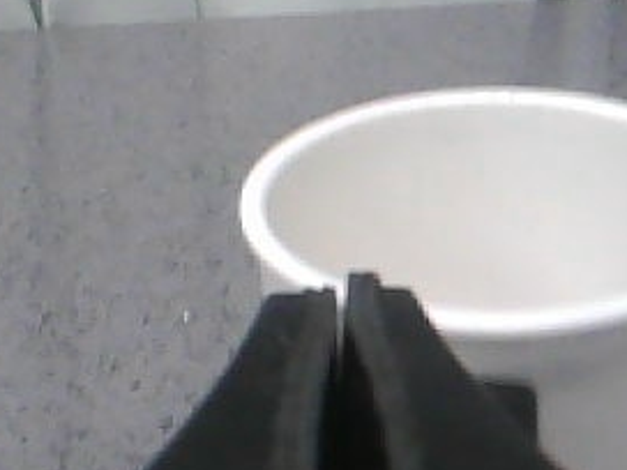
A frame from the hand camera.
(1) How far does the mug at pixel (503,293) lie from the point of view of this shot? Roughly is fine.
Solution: Around 0.26 meters.
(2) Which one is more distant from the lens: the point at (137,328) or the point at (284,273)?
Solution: The point at (137,328).
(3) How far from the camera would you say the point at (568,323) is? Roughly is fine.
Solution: Around 0.17 meters.
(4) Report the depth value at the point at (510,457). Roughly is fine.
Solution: Around 0.09 meters.
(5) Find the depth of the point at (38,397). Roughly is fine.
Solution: Around 0.31 meters.
